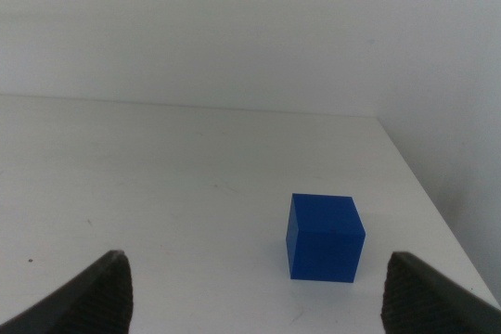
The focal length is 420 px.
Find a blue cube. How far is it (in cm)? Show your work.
Position in the image: (322, 236)
Endpoints: (323, 280), (328, 196)
Apparent span = sqrt((328 - 323)^2 + (280 - 196)^2) = 84 px
Physical span ≈ 6.9 cm
Depth = focal length * physical span / apparent span = 420 * 6.9 / 84 = 34.5 cm
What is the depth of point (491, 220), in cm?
56.2
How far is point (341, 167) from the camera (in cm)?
51.6
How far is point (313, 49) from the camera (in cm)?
61.0
